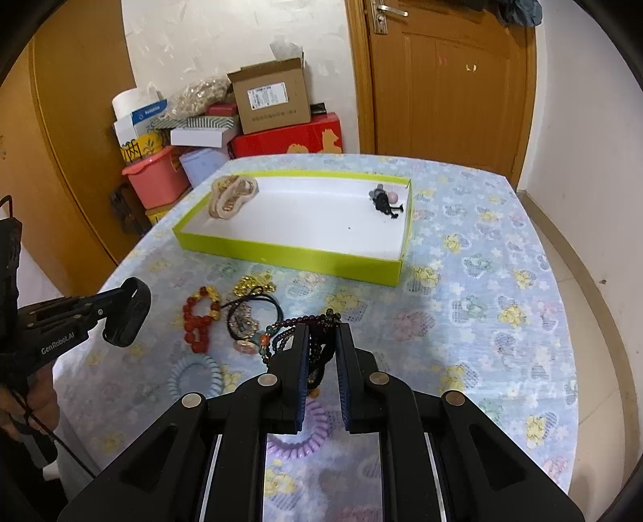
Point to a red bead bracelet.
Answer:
(198, 317)

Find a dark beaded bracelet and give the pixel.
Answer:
(325, 321)

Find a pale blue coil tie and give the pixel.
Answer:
[195, 380]

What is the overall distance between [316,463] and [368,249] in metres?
0.201

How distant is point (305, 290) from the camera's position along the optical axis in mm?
225

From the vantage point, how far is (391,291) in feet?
0.699

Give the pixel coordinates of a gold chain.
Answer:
(253, 285)

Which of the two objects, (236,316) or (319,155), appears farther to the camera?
(319,155)

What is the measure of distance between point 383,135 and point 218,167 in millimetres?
662

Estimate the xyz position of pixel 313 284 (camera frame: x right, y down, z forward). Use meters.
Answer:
(-0.006, 0.014, 0.229)

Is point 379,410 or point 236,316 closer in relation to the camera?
point 379,410

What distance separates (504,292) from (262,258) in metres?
0.247

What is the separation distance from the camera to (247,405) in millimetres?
60

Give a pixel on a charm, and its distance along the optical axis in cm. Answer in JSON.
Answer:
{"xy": [247, 318], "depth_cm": 21.0}

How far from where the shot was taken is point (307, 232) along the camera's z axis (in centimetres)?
28.1

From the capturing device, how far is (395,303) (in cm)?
20.3

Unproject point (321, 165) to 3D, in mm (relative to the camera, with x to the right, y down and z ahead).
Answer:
(3, -185, 414)

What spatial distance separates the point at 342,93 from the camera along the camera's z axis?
79.4 cm

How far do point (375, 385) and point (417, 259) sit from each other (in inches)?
7.51

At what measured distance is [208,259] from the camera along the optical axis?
10.84 inches

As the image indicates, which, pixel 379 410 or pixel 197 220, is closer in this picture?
pixel 379 410

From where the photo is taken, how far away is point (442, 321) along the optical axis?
0.185 metres
